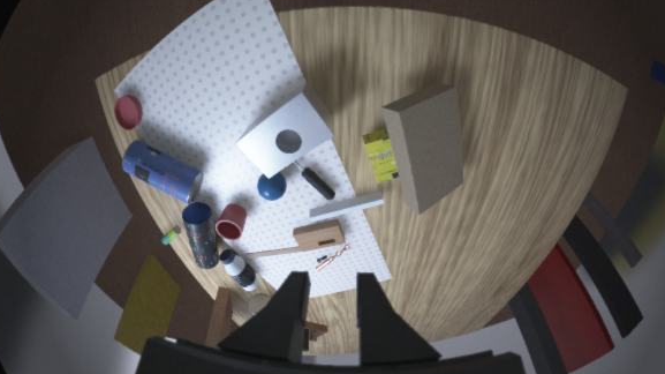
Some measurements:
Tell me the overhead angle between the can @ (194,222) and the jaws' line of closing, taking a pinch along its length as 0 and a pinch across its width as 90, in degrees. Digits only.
74
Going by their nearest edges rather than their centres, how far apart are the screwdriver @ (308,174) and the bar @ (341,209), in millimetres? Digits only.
17
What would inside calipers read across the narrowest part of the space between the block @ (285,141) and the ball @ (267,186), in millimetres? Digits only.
14
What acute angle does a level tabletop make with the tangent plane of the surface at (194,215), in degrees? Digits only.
88
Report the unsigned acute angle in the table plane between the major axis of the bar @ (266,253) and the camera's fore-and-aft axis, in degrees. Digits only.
79
